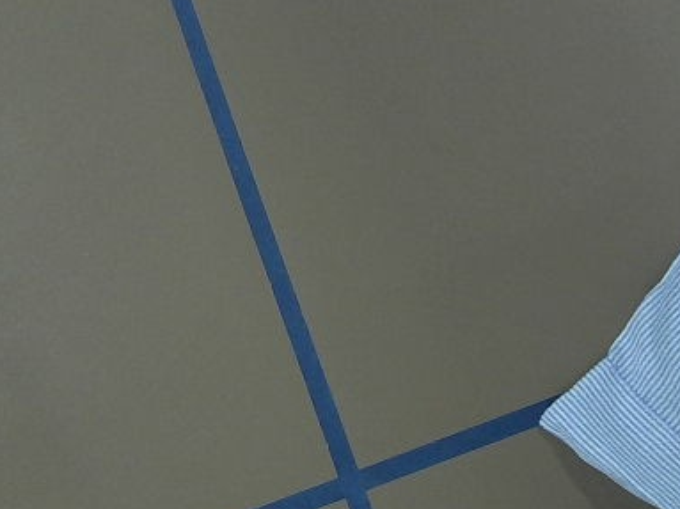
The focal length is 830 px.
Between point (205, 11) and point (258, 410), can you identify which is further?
point (205, 11)

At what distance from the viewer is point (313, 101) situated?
0.414 m

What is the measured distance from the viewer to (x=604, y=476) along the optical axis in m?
0.356

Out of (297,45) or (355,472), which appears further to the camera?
(297,45)

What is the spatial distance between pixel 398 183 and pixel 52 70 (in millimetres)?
191

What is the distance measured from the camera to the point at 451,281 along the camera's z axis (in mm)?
384

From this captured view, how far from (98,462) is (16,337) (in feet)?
0.246

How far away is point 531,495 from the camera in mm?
358

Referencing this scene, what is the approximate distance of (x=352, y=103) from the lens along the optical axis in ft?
1.348

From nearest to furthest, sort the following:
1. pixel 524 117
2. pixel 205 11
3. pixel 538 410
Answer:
pixel 538 410 < pixel 524 117 < pixel 205 11

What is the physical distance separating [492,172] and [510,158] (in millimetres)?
11

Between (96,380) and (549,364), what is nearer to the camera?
(549,364)

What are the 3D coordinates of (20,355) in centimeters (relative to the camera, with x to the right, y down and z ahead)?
(-15.6, 5.0, 41.1)

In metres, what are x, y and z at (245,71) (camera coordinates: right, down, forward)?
(-0.047, -0.091, 0.424)

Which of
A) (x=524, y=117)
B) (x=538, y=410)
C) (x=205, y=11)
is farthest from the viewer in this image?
(x=205, y=11)

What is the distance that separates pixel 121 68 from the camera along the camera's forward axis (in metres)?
0.435

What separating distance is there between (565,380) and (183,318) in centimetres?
18.2

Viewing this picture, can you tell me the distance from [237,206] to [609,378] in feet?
0.636

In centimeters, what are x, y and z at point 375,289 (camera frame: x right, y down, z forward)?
(1.7, 1.7, 38.9)

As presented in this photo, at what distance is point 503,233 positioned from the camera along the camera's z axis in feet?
1.264

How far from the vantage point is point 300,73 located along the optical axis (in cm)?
41.9

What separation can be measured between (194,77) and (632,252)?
0.761ft

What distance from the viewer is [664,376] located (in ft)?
1.162
